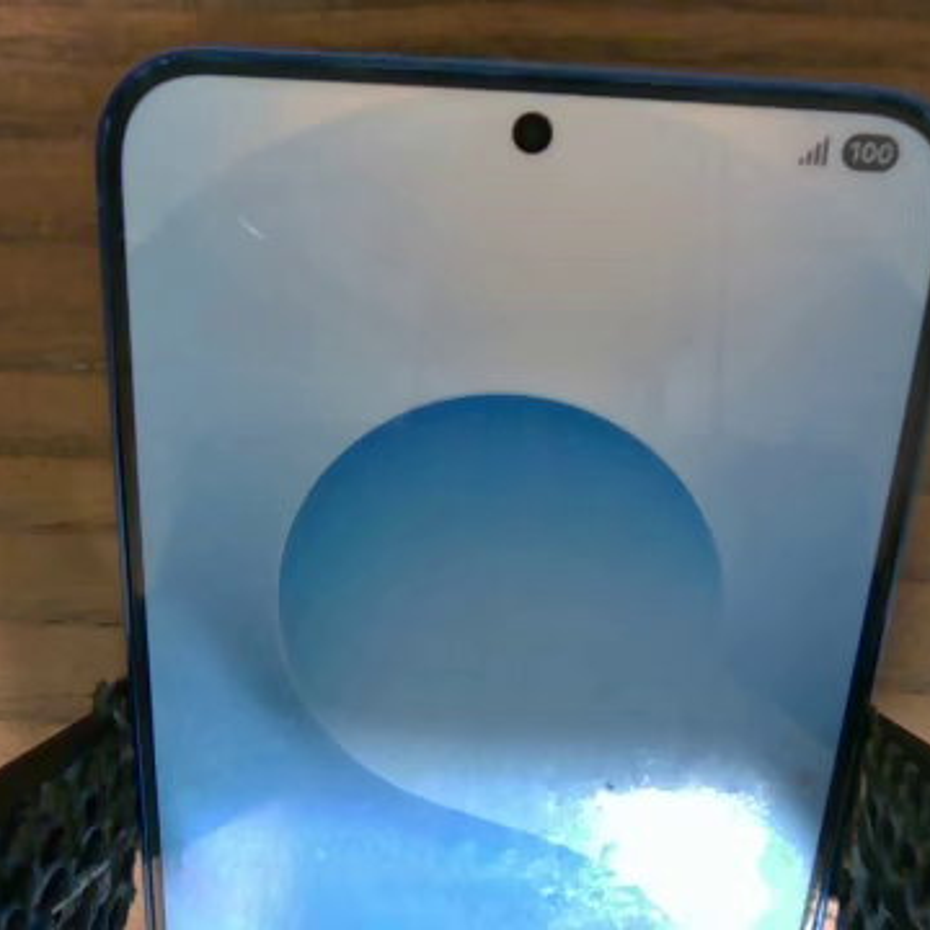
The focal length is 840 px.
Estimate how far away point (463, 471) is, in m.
0.077
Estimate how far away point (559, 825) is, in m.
0.089
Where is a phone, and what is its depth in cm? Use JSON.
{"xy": [528, 306], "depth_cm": 7.2}
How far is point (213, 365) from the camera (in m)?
0.074
